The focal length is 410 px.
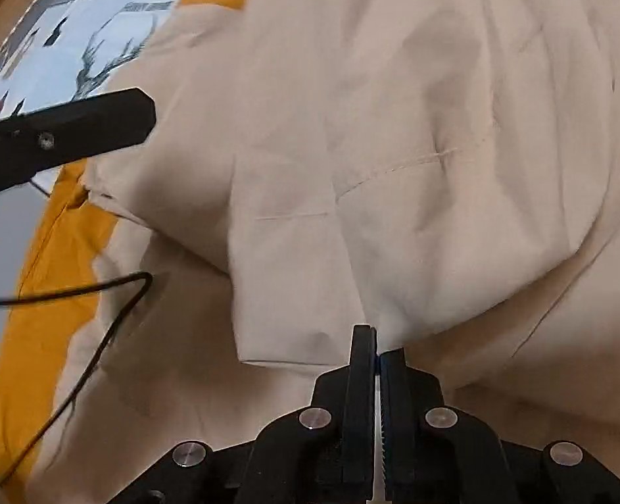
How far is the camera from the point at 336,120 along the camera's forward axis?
133 millimetres

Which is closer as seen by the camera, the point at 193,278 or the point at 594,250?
the point at 594,250

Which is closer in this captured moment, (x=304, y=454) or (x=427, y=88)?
(x=304, y=454)

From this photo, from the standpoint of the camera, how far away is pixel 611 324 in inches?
5.27

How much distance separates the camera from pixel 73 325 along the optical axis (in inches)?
10.02

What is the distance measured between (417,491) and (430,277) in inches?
2.54

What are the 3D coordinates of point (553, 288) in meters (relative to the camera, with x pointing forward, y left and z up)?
(0.142, -0.097, -0.016)

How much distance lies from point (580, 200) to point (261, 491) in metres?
0.141

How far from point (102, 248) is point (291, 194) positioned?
0.182 metres

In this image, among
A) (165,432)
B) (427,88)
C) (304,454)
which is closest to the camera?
(304,454)

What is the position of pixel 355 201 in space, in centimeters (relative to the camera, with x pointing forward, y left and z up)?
(12.4, -1.4, 1.6)

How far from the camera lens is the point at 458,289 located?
113 mm

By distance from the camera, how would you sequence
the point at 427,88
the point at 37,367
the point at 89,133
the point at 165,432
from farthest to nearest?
the point at 37,367, the point at 165,432, the point at 427,88, the point at 89,133

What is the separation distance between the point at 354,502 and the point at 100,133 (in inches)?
4.54

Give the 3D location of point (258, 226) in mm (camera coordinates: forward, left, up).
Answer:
(144, 18, 9)

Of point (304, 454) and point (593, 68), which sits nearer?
point (304, 454)

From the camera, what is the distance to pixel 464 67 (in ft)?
0.418

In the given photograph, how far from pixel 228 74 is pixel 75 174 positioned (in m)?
0.164

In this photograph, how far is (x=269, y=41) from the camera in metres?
0.156

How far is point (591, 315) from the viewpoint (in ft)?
0.455

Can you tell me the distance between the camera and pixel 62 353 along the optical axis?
25.3 centimetres

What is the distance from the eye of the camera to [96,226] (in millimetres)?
273

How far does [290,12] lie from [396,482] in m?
0.174
